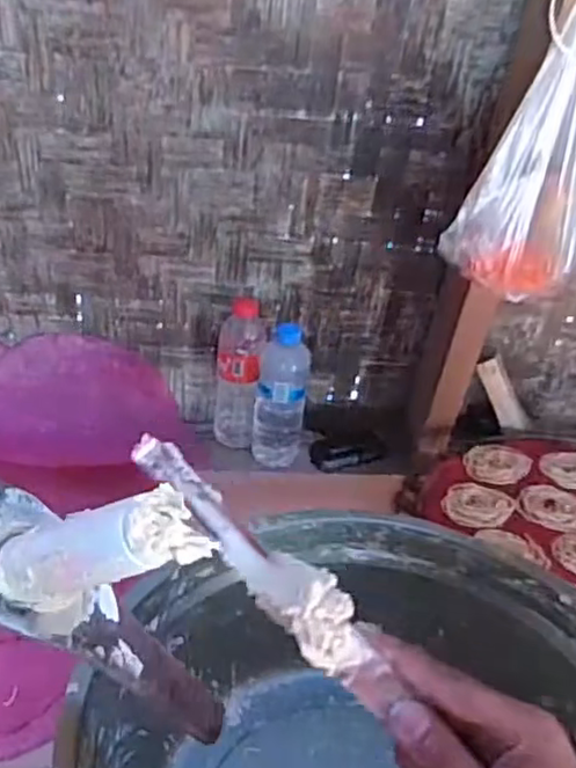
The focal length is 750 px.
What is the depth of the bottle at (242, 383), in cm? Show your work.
Opposite edges: (248, 296), (225, 447)
True size: about 21.4 cm
Size in pixels = sqrt((248 - 225)^2 + (447 - 296)^2) = 153 px
Distance from the camera = focal length * true size / size in pixels = 750 * 21.4 / 153 = 104.9 cm
